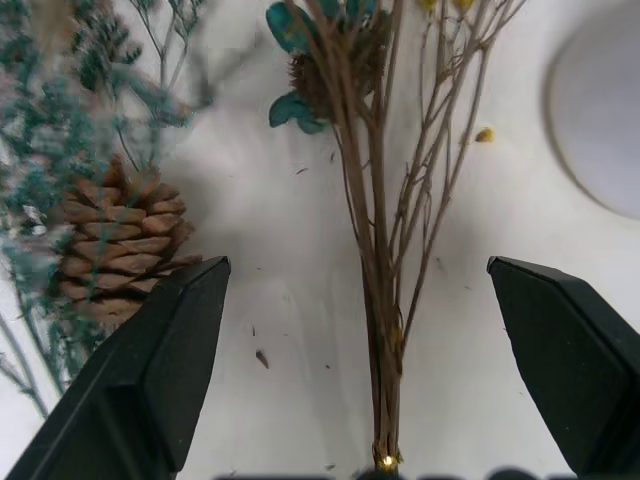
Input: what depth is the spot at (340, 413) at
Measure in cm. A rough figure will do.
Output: approx. 13 cm
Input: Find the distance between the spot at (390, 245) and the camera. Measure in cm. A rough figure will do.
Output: approx. 14 cm
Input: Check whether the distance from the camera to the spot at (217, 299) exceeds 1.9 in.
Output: yes
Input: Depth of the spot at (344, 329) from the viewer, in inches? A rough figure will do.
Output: approx. 5 in
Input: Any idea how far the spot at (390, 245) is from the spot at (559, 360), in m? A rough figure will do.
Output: approx. 0.07 m
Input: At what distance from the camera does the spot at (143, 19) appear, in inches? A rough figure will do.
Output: approx. 5 in
